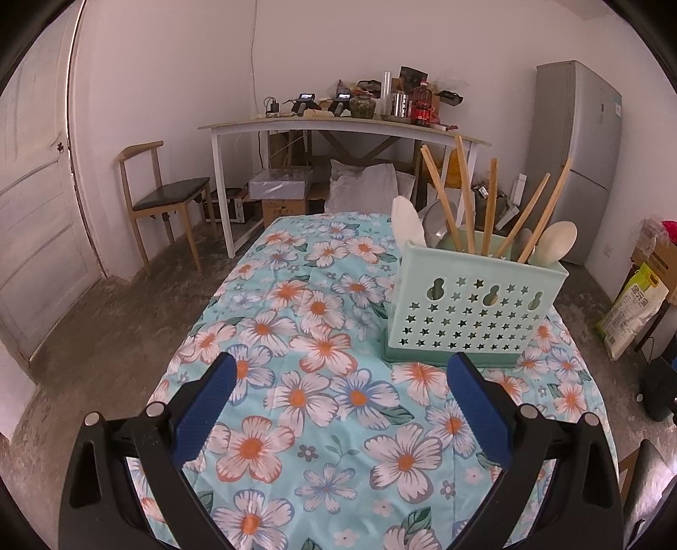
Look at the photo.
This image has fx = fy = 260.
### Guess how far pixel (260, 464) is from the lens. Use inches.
Approximately 6.6 inches.

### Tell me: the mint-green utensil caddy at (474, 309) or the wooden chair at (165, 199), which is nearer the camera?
The mint-green utensil caddy.

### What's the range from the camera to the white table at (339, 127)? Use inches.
Approximately 32.9 inches.

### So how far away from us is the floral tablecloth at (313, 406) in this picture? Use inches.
Approximately 8.5 inches.

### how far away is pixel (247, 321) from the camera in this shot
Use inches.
Approximately 11.0 inches.

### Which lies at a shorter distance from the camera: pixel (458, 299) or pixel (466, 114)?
Pixel (458, 299).

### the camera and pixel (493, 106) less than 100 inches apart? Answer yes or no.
Yes.

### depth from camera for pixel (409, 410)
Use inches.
Approximately 8.4 inches.

